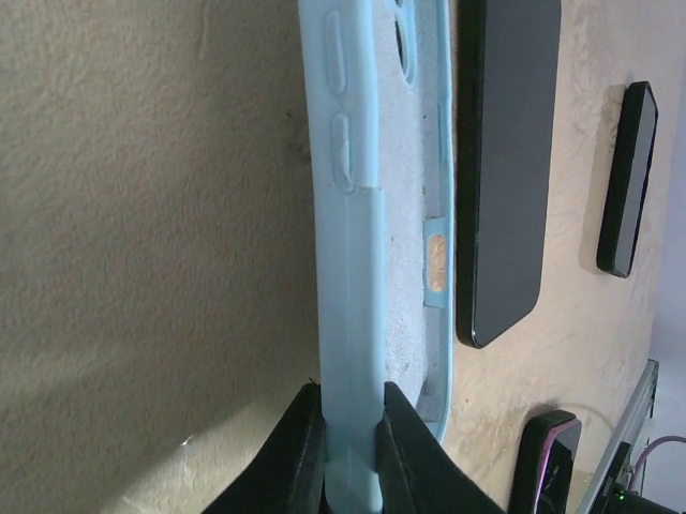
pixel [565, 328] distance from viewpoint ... 28.4 cm
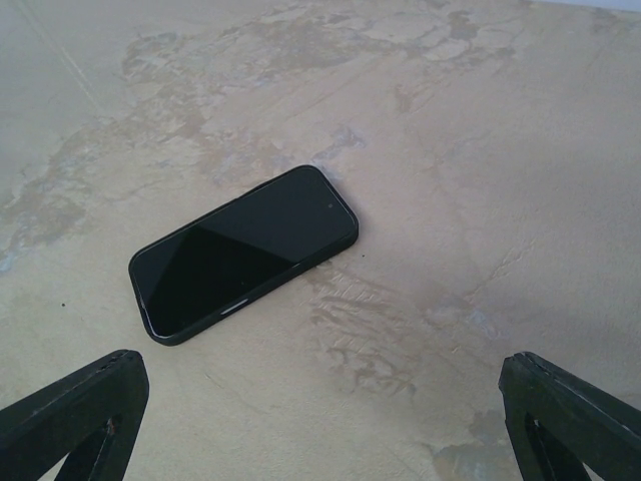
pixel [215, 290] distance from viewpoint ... 25.0 cm
